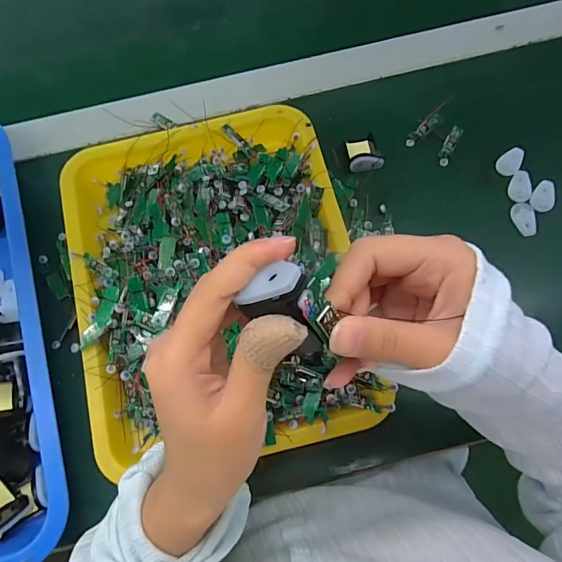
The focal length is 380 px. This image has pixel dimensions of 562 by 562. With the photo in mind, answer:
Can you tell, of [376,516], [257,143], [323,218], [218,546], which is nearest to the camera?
[218,546]

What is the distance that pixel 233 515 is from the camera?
8.97 inches

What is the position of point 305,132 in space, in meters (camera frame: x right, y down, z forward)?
(0.024, -0.151, 0.407)

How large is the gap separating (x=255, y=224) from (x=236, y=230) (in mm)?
17

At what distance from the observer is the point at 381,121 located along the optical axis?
44.9 cm

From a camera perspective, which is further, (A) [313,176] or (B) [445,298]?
(A) [313,176]

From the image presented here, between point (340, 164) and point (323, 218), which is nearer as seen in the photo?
point (323, 218)

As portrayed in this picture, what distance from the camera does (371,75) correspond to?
1.517 ft

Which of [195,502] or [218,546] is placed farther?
[218,546]

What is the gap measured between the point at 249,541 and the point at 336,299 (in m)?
0.259

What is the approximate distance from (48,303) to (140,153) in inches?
7.04

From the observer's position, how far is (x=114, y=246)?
0.374 metres

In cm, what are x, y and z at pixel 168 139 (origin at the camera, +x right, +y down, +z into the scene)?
(-11.7, -14.6, 40.5)

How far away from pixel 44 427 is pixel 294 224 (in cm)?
27.7

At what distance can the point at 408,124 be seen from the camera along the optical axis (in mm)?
451

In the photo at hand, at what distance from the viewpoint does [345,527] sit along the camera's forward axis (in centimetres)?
27.8

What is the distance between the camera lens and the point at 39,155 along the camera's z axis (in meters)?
0.428

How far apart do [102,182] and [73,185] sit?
1.29 inches

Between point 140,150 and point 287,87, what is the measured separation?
0.186 meters

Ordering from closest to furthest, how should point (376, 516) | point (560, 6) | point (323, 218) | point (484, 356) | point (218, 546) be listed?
point (484, 356) < point (218, 546) < point (376, 516) < point (323, 218) < point (560, 6)

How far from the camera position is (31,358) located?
324mm

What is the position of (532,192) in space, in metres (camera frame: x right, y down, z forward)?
(0.262, -0.091, 0.420)

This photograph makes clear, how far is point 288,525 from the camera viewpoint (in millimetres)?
305
